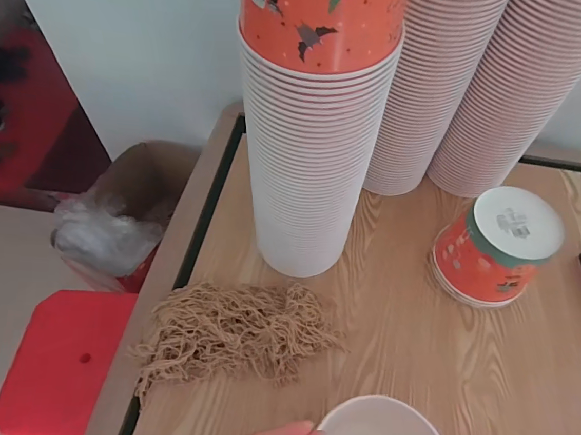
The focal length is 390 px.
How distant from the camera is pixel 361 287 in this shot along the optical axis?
693 mm

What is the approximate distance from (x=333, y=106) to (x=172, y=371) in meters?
0.441

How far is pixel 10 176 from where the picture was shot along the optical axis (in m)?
1.807

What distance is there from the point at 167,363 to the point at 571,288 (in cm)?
70.2

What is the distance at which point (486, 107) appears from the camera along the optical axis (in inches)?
25.39

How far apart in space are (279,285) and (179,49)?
784 millimetres

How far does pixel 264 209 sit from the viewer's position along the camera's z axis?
24.53 inches

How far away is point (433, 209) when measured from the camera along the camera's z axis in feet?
2.588

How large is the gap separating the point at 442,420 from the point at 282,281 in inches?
12.69

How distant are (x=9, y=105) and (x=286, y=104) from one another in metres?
2.060

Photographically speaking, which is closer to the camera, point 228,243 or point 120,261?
point 228,243

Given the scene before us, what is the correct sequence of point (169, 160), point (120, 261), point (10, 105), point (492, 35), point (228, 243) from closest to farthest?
point (492, 35)
point (228, 243)
point (120, 261)
point (169, 160)
point (10, 105)

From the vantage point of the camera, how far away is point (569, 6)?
483 mm

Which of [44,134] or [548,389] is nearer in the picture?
[548,389]

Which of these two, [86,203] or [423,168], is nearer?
[423,168]

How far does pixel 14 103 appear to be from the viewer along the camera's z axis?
1.873 m

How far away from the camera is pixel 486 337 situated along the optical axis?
2.129 ft

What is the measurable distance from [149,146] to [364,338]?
832mm

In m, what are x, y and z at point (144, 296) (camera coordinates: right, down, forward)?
(-0.254, 0.138, 0.682)

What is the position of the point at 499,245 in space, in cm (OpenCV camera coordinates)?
(30.2, 4.0, 56.6)

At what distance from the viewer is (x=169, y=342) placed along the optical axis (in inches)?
23.12

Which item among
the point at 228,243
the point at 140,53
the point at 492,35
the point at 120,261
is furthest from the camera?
the point at 140,53

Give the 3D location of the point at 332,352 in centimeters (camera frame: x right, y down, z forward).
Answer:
(6.8, 21.6, 62.8)
